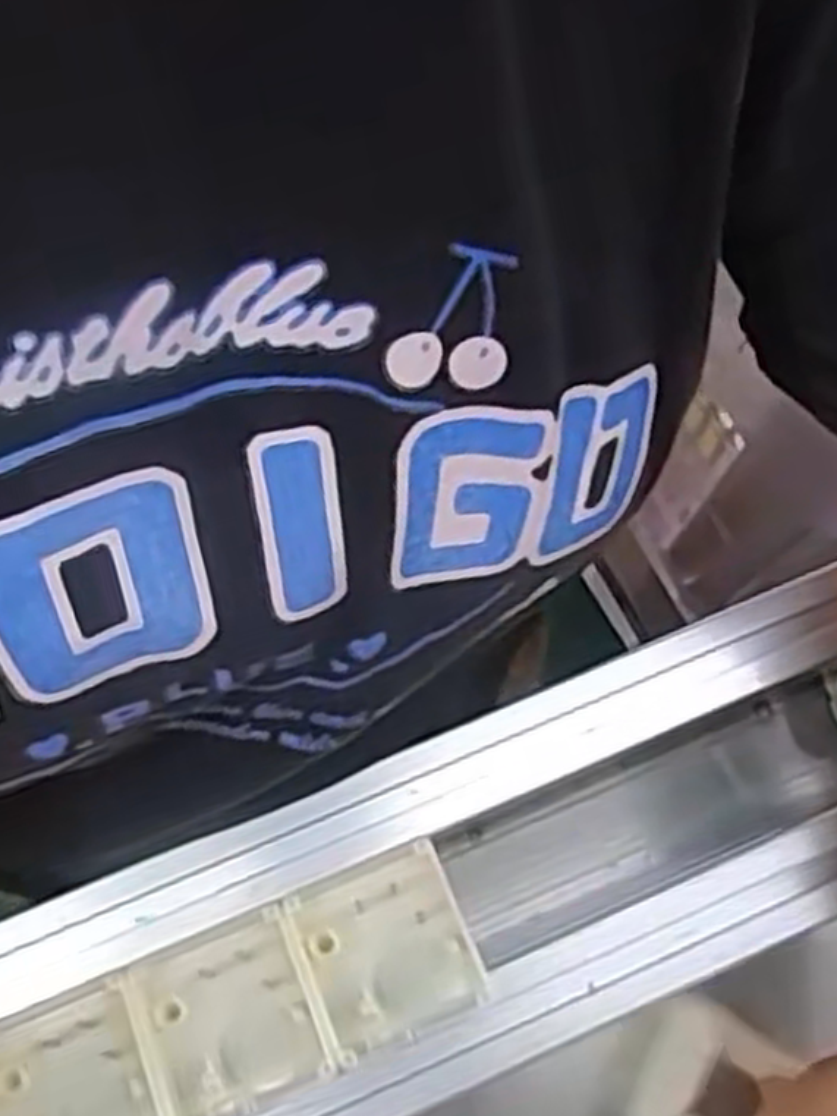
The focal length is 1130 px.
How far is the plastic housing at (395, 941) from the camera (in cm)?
34.8
